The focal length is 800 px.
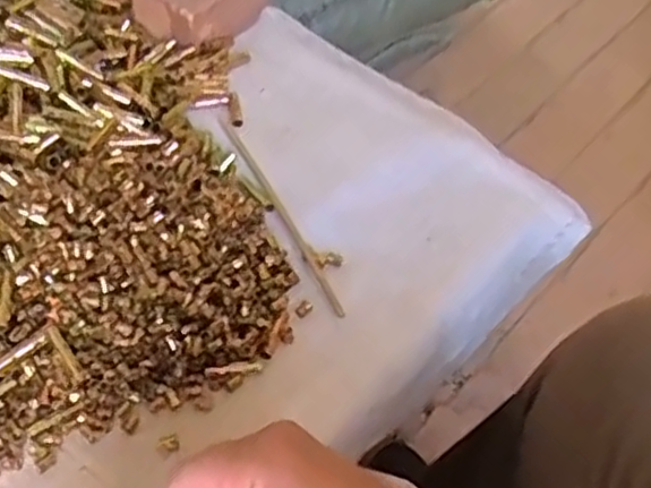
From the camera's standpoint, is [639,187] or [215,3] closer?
[215,3]

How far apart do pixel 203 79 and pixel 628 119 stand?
3.235ft

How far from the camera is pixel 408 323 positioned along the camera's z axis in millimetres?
563

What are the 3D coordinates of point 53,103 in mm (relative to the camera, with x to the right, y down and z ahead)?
(-197, -102, 569)

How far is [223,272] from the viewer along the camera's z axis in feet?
1.764

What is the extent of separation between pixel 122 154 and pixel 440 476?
0.372 meters

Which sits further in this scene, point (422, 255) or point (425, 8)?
point (425, 8)

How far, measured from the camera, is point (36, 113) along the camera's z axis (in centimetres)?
55.6

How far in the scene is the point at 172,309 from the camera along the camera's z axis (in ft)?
1.695

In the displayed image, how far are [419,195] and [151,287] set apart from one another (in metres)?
0.231

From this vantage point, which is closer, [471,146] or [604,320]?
[604,320]

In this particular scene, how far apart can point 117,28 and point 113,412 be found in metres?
0.342

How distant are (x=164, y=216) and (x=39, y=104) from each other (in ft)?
0.421

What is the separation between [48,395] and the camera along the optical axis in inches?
19.43

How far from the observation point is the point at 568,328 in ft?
4.170

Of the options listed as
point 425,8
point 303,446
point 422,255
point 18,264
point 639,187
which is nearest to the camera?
point 303,446

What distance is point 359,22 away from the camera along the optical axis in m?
1.199

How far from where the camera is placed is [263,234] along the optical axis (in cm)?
58.8

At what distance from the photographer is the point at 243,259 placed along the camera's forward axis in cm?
55.5

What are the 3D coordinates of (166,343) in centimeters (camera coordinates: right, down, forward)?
(-10.4, 6.5, 51.4)

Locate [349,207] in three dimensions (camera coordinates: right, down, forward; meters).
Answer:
(0.018, -0.027, 0.616)

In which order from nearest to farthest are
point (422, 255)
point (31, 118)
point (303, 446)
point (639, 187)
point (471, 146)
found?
point (303, 446), point (31, 118), point (422, 255), point (471, 146), point (639, 187)

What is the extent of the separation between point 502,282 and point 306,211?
6.35 inches
